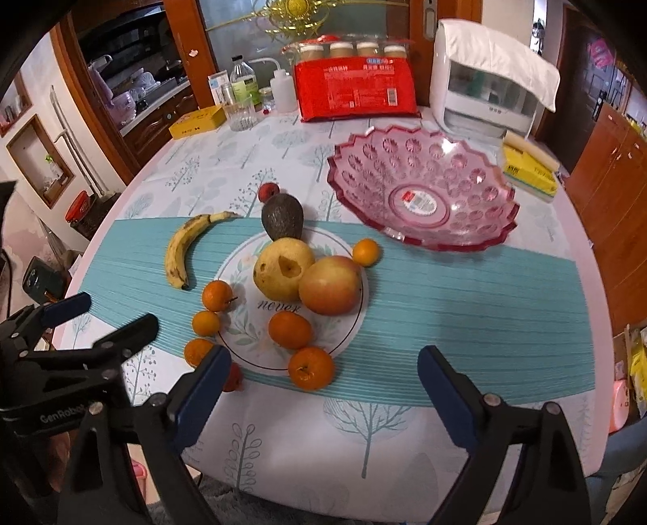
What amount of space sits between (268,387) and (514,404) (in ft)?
0.96

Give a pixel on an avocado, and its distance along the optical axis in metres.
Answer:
(283, 220), 0.299 metres

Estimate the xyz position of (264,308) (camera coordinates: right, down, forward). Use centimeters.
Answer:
(-7.3, 3.7, 29.3)

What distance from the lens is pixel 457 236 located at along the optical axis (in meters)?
0.29

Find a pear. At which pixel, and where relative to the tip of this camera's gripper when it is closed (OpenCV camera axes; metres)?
[283, 269], offset (-0.044, -0.046, 0.131)

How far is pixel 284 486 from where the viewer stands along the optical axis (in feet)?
0.62

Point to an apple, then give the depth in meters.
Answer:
(330,285), 0.229 meters

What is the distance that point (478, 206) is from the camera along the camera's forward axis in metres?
0.31

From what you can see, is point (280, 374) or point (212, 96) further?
point (212, 96)

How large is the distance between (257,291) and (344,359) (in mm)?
136

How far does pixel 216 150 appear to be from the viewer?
0.50 meters

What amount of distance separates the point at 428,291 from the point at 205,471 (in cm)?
34.9

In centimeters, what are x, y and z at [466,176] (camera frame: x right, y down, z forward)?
(23.6, -16.9, 33.6)

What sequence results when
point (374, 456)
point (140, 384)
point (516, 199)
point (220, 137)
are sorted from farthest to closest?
point (220, 137) → point (516, 199) → point (140, 384) → point (374, 456)

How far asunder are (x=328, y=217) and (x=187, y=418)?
322 millimetres

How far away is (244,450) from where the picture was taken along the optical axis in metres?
0.21

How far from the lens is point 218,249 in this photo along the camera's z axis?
34.5 cm

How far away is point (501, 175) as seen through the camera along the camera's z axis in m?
0.29

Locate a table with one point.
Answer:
(465, 323)

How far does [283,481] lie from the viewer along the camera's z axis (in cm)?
19.2

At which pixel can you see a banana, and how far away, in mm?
[176, 252], 316 mm

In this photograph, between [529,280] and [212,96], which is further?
[212,96]

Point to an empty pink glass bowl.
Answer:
(425, 194)
